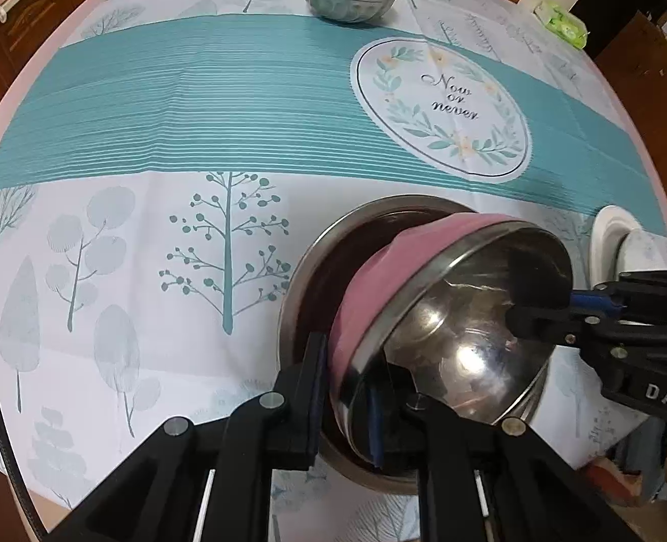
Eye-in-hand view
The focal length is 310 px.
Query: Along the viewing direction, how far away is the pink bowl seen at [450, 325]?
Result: 6.4 inches
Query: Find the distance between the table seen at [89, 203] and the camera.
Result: 6.8 inches
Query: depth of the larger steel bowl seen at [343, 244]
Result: 5.6 inches
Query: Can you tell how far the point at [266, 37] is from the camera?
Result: 9.6 inches
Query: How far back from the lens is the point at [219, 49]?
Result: 9.1 inches
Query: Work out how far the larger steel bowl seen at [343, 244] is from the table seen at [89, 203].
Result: 7.5 inches
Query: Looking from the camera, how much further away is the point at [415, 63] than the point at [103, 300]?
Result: 4.2 inches
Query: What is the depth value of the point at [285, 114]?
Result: 8.6 inches
